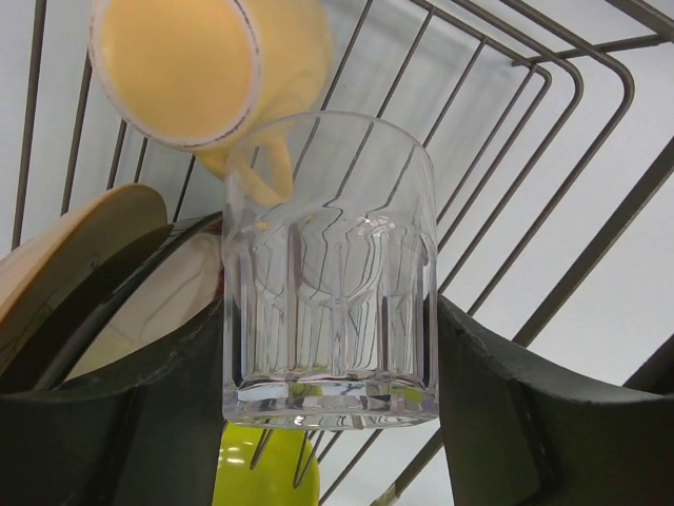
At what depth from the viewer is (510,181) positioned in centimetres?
25.3

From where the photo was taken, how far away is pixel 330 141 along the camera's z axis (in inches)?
4.58

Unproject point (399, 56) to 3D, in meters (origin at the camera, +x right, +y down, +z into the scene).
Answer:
(0.033, -0.107, 0.226)

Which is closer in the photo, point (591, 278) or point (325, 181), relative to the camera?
point (325, 181)

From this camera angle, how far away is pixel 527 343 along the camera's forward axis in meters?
0.308

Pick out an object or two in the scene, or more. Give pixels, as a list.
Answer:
- small clear glass [332, 265]

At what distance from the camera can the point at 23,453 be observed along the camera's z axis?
48mm

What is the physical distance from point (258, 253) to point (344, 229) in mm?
25

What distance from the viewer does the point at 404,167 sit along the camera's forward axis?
0.391ft

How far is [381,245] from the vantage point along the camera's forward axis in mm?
110

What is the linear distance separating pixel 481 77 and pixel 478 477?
0.679ft

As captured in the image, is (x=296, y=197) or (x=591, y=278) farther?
(x=591, y=278)

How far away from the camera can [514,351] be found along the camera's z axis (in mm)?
92

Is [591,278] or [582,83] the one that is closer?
[582,83]

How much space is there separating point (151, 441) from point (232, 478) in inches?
10.56

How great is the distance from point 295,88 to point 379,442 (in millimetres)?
325

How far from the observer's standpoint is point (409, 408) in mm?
104

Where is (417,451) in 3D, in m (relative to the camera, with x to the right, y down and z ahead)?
(0.071, 0.182, 0.369)
